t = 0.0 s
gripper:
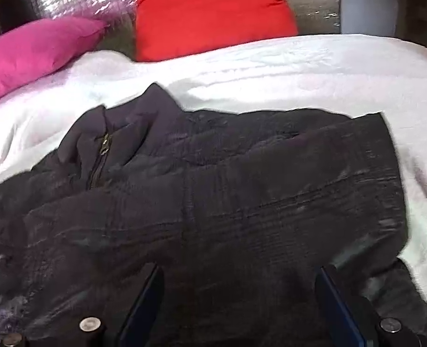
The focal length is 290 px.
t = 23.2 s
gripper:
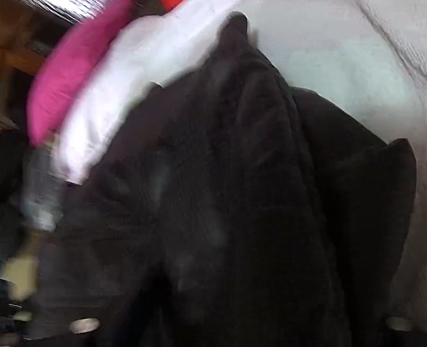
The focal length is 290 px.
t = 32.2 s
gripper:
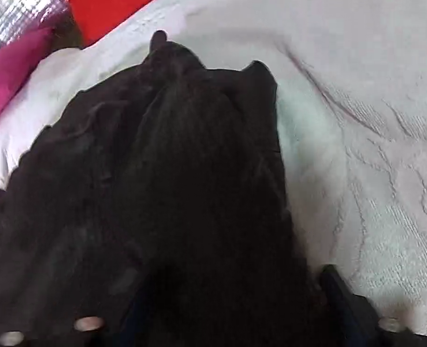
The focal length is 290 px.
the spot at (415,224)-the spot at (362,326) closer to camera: The spot at (362,326).
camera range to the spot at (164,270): 12 cm.
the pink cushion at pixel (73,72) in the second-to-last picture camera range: 56 cm.
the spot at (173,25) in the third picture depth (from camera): 33 cm.
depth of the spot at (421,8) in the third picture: 16 cm.
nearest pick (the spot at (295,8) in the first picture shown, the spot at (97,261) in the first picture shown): The spot at (97,261) in the first picture shown.
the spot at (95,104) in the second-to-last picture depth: 61 cm.
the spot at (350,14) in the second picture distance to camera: 15 cm.
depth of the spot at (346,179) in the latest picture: 14 cm.
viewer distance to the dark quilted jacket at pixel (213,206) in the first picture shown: 19 cm.
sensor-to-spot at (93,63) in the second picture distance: 57 cm.
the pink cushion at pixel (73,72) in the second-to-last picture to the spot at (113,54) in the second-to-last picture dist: 10 cm.
